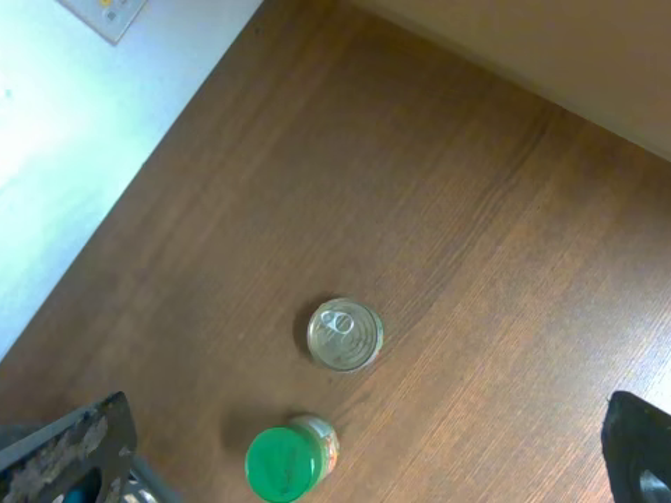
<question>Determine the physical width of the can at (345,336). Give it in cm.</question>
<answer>Just about 7.8 cm.</answer>
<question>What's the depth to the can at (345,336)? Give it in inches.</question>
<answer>It's 18.3 in away.</answer>
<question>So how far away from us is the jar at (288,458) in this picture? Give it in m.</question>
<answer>Roughly 0.402 m from the viewpoint.</answer>
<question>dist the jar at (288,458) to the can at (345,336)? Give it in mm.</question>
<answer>The distance is about 126 mm.</answer>
